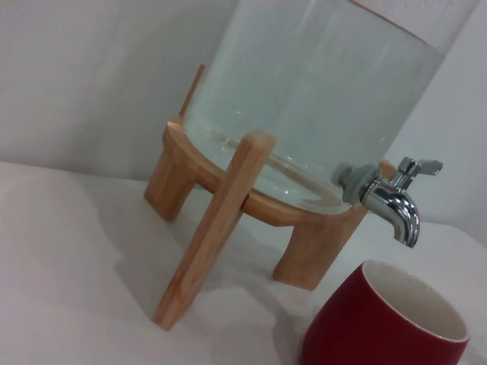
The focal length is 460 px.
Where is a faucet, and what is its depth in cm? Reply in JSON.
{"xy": [389, 201], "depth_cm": 29.3}
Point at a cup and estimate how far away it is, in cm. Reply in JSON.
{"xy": [384, 323], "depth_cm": 26.0}
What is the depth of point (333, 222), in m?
0.357
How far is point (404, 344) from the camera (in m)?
0.255
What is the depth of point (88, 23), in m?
0.360
